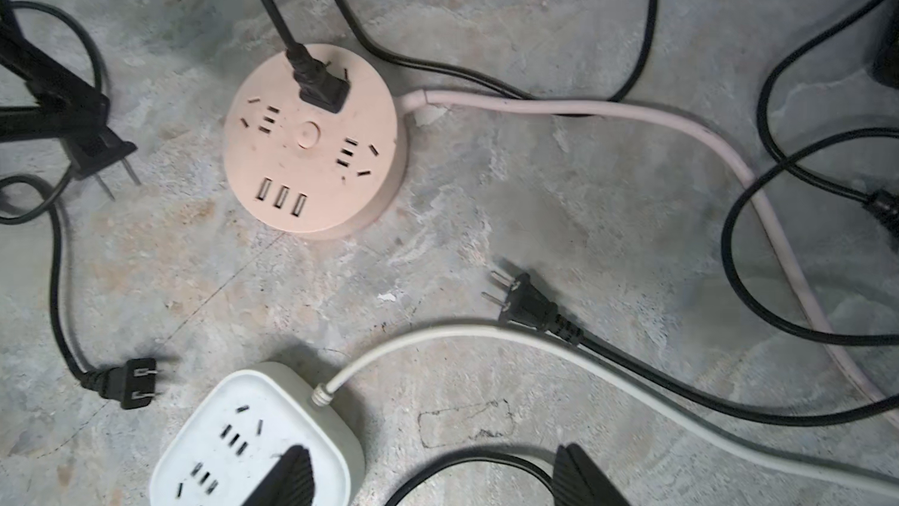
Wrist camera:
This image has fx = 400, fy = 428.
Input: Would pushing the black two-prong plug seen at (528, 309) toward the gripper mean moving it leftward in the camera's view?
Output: yes
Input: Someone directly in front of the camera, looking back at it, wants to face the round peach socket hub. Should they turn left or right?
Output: right
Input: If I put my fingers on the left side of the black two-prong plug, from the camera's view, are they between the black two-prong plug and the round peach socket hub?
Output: yes
